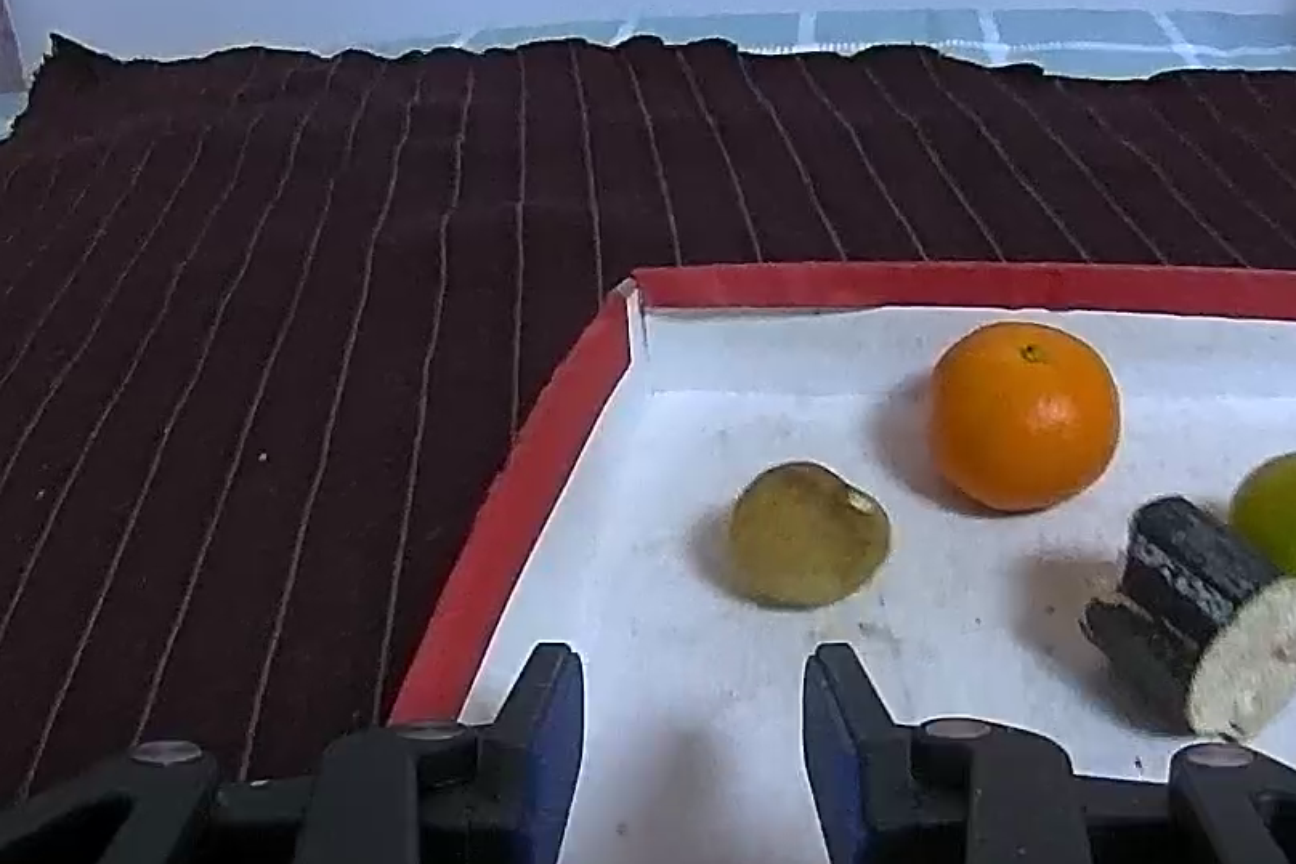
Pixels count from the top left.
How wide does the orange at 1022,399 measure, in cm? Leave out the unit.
4.0

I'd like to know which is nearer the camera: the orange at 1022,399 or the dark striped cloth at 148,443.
orange

